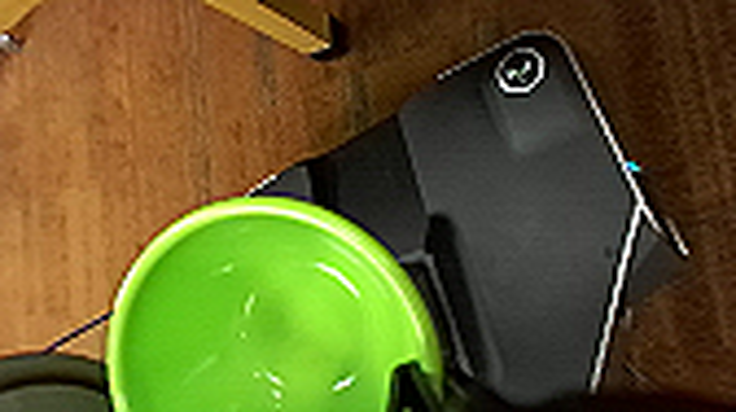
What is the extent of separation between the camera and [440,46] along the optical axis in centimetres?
82.3

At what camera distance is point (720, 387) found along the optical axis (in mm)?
590

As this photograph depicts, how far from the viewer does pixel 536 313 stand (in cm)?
43.7

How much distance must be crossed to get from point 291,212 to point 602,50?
722 millimetres

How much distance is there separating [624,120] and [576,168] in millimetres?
309

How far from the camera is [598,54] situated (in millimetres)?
672

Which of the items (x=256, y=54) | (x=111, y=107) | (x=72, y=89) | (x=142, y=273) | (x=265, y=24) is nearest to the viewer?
(x=142, y=273)

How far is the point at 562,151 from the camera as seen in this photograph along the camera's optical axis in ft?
1.450

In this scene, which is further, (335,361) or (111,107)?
(111,107)

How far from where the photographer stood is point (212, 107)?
1.205 m

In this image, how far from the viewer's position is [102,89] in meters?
1.560

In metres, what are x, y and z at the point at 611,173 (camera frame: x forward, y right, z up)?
(0.412, 0.254, 0.034)

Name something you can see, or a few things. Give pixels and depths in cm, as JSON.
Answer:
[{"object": "light green bowl", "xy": [265, 317], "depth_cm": 16.8}]

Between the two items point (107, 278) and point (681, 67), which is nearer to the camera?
point (681, 67)

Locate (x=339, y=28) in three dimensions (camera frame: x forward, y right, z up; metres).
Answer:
(0.956, -0.066, 0.429)

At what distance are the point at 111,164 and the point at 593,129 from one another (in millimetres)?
1644

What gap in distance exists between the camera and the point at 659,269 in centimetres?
43.0

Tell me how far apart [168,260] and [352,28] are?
35.45 inches
